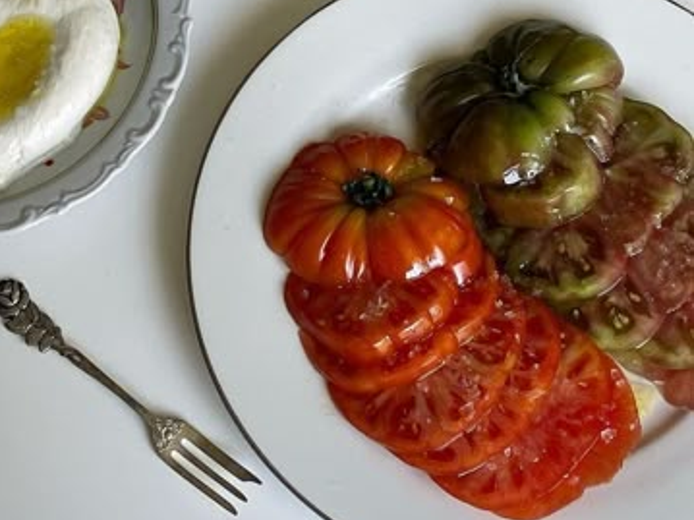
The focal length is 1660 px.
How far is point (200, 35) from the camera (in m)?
0.77
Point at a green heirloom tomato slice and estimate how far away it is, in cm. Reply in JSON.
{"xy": [528, 118], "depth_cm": 70.9}
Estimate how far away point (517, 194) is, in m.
0.71
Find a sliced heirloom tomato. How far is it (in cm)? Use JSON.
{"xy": [368, 215], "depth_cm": 70.2}
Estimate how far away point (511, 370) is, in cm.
68.1
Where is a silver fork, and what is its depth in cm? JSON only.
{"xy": [159, 426], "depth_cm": 69.9}
